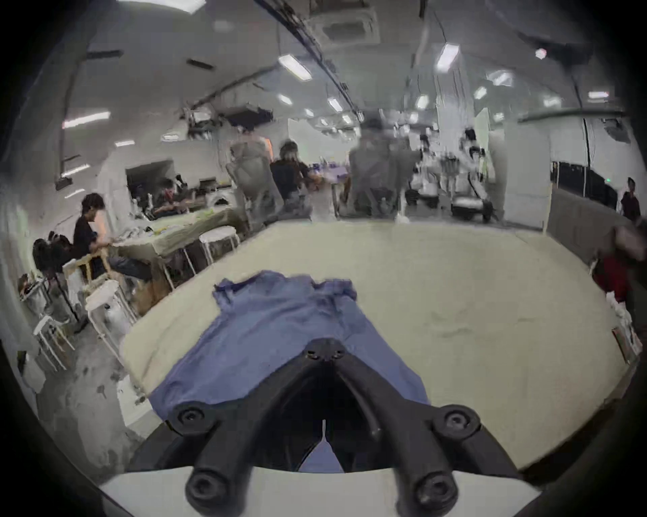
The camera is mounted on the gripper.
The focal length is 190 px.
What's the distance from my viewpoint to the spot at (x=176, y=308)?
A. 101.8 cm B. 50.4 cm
B
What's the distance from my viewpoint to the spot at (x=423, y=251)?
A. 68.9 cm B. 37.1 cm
A
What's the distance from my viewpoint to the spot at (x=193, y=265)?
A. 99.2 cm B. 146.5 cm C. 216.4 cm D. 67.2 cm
B
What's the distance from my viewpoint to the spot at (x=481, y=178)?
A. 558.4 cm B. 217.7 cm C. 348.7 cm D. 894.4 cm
B
